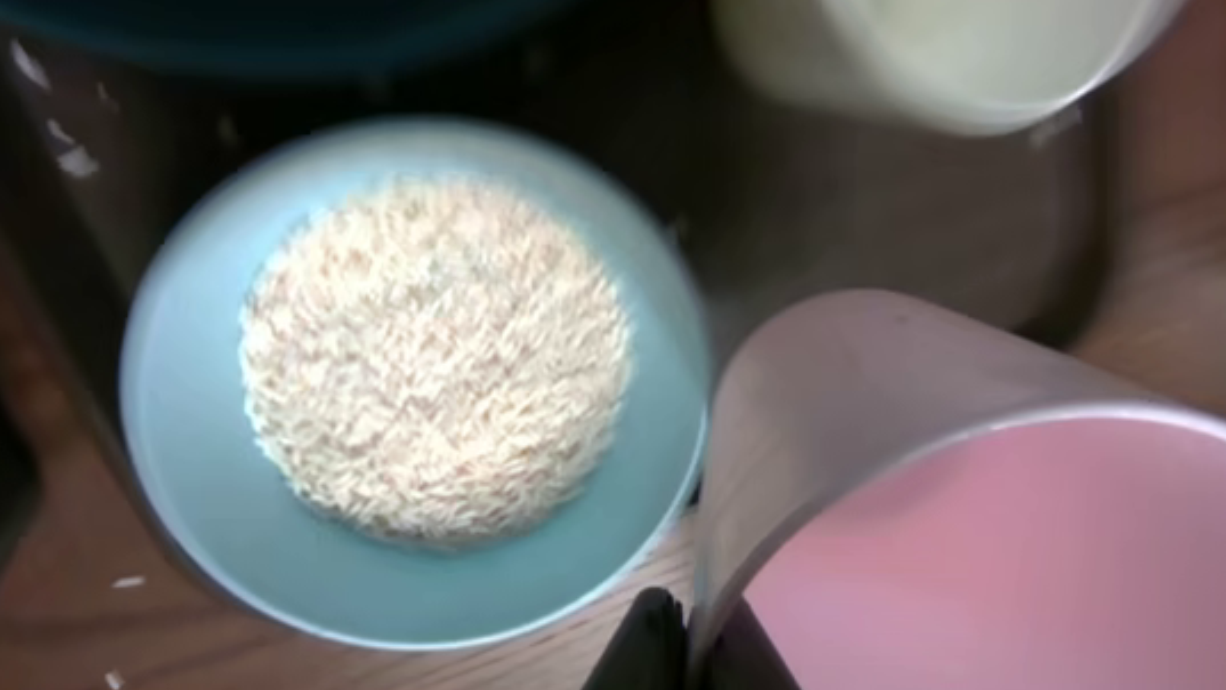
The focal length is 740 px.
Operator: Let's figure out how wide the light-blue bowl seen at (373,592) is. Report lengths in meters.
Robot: Probably around 0.127 m.
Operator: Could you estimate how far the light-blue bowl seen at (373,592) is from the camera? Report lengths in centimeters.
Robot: The light-blue bowl seen at (373,592) sits about 18.1 cm away.
